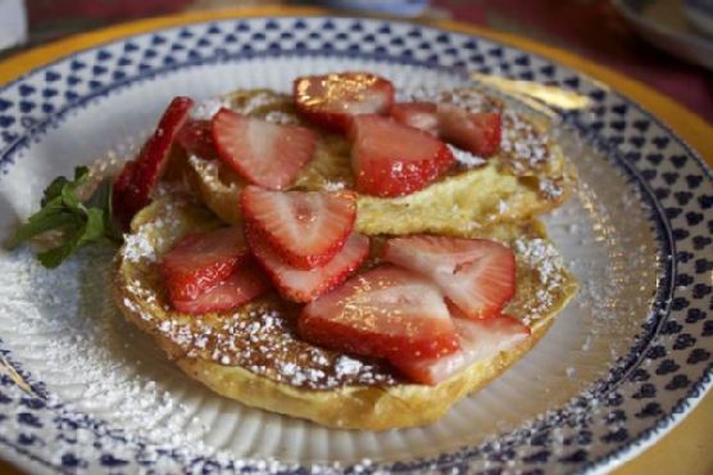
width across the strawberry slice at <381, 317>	0.9in.
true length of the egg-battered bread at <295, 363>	4.4in.
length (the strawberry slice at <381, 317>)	1.6in.
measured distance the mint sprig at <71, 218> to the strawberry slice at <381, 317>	4.4in.
